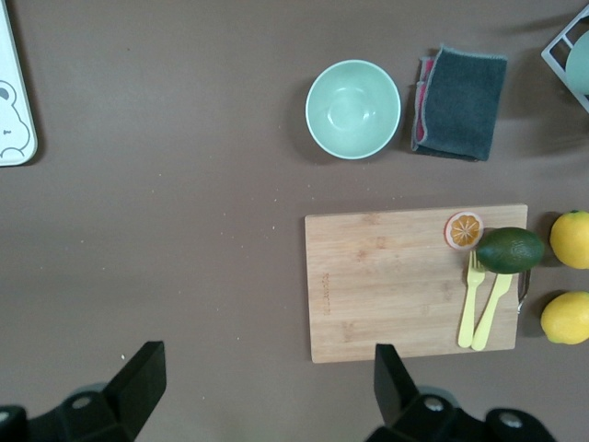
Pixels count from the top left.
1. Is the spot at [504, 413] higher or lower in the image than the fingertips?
Lower
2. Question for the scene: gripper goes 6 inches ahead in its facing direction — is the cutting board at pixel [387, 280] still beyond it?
Yes
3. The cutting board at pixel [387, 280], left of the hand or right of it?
Right
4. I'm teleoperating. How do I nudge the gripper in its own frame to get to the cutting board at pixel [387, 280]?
6.0 inches right, 2.8 inches down and 14.4 inches forward
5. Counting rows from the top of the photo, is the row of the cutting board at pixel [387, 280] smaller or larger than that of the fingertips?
Smaller
